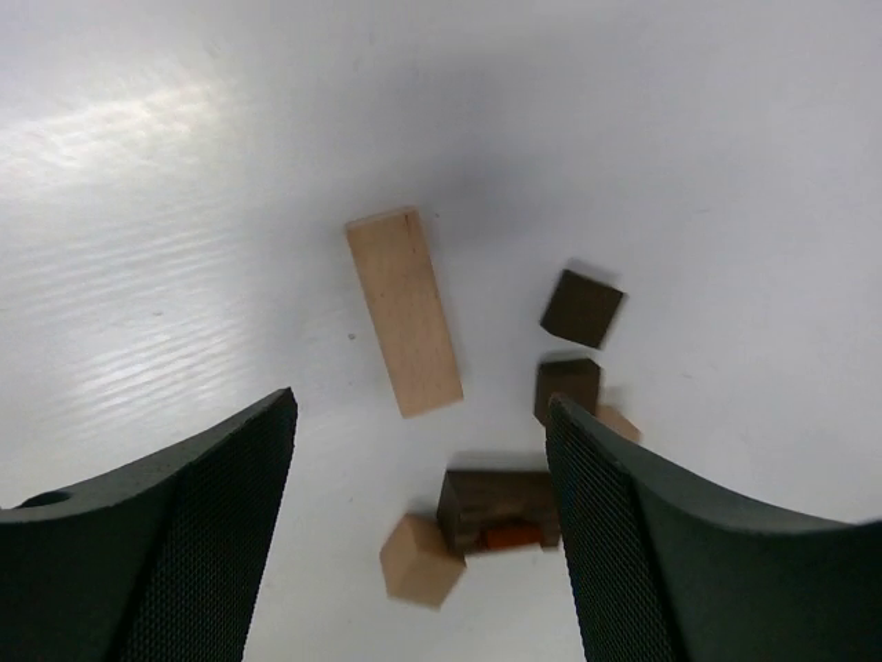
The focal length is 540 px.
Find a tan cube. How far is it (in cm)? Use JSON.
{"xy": [419, 559], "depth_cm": 25.8}
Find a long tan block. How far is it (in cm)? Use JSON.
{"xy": [404, 312], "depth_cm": 22.8}
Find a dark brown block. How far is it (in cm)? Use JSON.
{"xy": [499, 508], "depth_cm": 25.7}
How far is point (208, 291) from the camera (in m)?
0.222
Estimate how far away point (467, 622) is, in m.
0.323
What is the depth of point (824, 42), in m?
0.246
